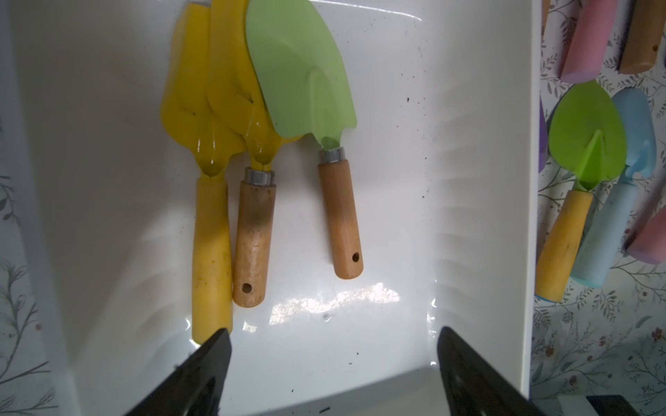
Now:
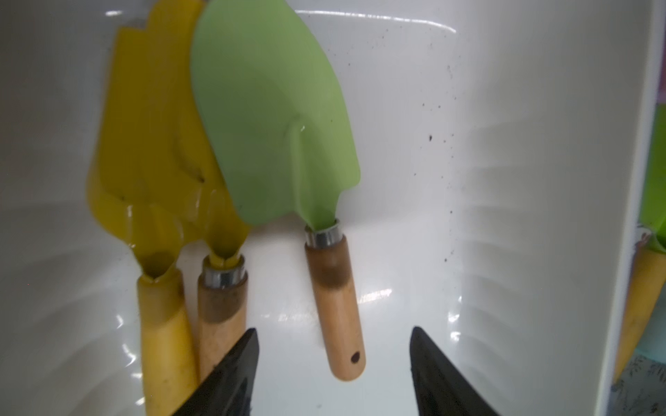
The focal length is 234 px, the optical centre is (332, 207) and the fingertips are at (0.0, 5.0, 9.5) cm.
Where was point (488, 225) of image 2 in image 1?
[451, 164]
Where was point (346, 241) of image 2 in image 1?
[348, 162]
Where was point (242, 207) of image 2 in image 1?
[277, 124]
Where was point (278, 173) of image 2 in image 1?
[301, 104]
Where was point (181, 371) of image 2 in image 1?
[224, 257]
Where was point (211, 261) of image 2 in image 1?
[251, 167]
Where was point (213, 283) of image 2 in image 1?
[253, 181]
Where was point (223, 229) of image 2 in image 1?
[262, 143]
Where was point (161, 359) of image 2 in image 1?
[210, 243]
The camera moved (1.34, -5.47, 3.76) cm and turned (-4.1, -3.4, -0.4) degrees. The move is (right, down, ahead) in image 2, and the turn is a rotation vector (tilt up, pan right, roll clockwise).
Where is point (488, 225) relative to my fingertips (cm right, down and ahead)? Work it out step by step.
Match in image 1: (451, 164)
Lens distortion: small
With the camera's turn undone = (451, 164) rotated by (4.1, 3.4, 0.4) degrees = (472, 146)
Parallax in y = 146 − 225 = -79 px
Pixels from centre = 146 − 207 = -61 px
Depth = (focal length × move down − pixels from centre × move ahead) / parallax = (234 × (-5.47) − (-61) × 3.76) / (-79) = (-1279.98 − (-229.36)) / (-79) = -1050.62 / (-79) = 13.3 cm
Right of the camera = (x − centre x) × depth / focal length = (488 − 332) × 13.3 / 234 = 8.9 cm
Down from the camera = (y − centre y) × depth / focal length = (225 − 207) × 13.3 / 234 = 1.0 cm
Offset = (right, down, depth) − fingertips = (8.9, 1.0, 13.3) − (0.0, 5.0, 9.5) = (8.9, -4.0, 3.8) cm
Would closing now pinch that exact spot? no
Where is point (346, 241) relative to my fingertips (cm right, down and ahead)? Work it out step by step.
Match in image 1: (348, 162)
Lens distortion: small
With the camera's turn undone = (348, 162) rotated by (4.1, 3.4, 0.4) degrees = (363, 144)
Parallax in y = 144 − 241 = -97 px
Pixels from centre = 144 − 207 = -63 px
Depth = (focal length × move down − pixels from centre × move ahead) / parallax = (234 × (-5.47) − (-63) × 3.76) / (-97) = (-1279.98 − (-236.88)) / (-97) = -1043.1 / (-97) = 10.8 cm
Right of the camera = (x − centre x) × depth / focal length = (346 − 332) × 10.8 / 234 = 0.6 cm
Down from the camera = (y − centre y) × depth / focal length = (241 − 207) × 10.8 / 234 = 1.6 cm
Offset = (right, down, depth) − fingertips = (0.6, 1.6, 10.8) − (0.0, 5.0, 9.5) = (0.6, -3.4, 1.3) cm
Would closing now pinch that exact spot? no
